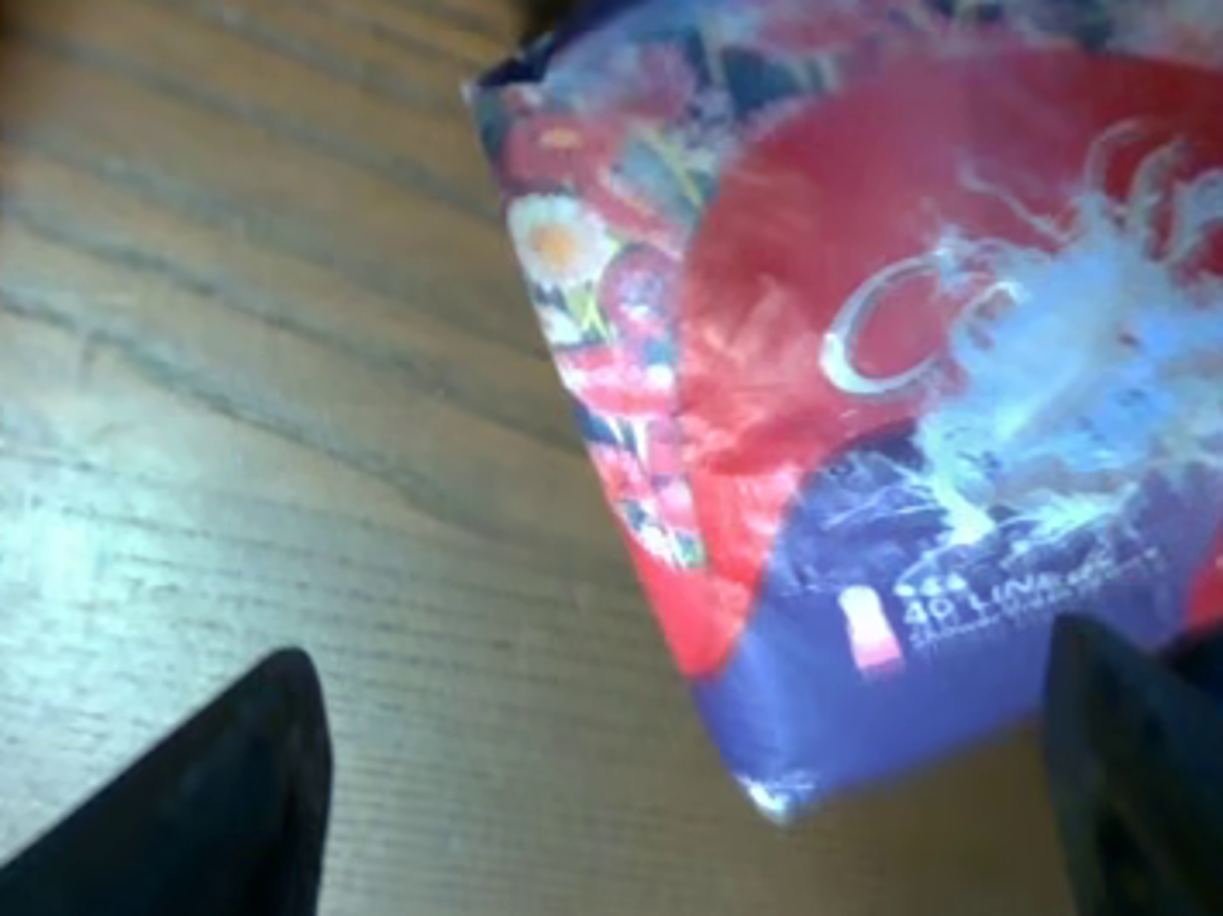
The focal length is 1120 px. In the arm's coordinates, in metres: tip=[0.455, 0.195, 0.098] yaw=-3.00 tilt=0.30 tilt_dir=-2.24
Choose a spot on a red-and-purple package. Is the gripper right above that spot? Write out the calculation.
Red-and-purple package: pixel (976, 180)
Spot straight below the gripper: (524, 387)
Gap right in the image ≈ 0.046 m
Gap up in the image ≈ 0.042 m
Image right, in the arm's axes = (cos(yaw), sin(yaw)) = (cos(-3.00), sin(-3.00)) = (-0.990, -0.141)
Image up, in the arm's axes = (-sin(yaw), cos(yaw)) = (0.141, -0.990)
Move = gap right × image right + gap up × image up = 0.046 × (-0.990, -0.141) + 0.042 × (0.141, -0.990) = (-0.040, -0.048) m
Target = tip + move = (0.455, 0.195) + (-0.040, -0.048) = (0.415, 0.147) m
Distance to move = √((-0.040)² + (-0.048)²) = 0.062 m
Lined up (within 0.02 m)? 0.062 ≥ 0.02, so no
